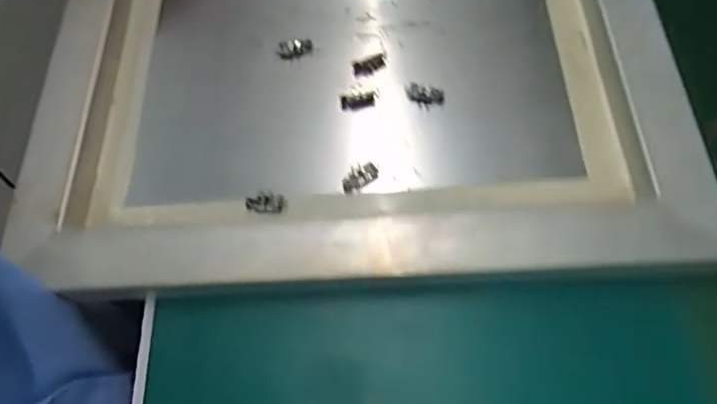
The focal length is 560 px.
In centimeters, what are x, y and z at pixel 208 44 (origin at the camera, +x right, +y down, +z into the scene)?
(-11.4, -12.0, 42.7)

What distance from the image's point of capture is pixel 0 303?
29.8 centimetres

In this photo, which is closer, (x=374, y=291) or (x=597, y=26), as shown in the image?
(x=374, y=291)

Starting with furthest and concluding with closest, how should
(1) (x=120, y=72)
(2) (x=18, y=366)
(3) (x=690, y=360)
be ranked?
(1) (x=120, y=72)
(3) (x=690, y=360)
(2) (x=18, y=366)

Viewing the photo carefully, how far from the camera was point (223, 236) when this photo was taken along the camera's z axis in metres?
0.328

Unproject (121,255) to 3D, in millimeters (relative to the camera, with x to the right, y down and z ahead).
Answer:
(-135, 31, 324)

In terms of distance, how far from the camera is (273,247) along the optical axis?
32.4cm

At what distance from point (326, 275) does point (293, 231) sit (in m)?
0.033

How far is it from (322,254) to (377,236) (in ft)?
0.107

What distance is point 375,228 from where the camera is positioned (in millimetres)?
320

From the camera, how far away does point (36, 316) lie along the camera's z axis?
0.316 m

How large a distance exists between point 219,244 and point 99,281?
0.230ft

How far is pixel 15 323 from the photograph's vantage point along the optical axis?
0.307 meters

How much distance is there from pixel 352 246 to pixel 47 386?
0.643 feet

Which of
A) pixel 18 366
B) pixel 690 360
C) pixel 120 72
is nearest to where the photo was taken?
pixel 18 366

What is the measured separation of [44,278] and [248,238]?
0.381ft

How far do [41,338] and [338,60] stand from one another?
0.255 metres

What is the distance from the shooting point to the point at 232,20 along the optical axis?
1.383 ft

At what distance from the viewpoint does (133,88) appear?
1.335ft

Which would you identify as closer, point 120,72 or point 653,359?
point 653,359

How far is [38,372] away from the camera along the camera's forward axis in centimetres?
32.6

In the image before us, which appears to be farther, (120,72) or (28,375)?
(120,72)

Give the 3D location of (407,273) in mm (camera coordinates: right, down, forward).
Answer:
(27, 39, 313)
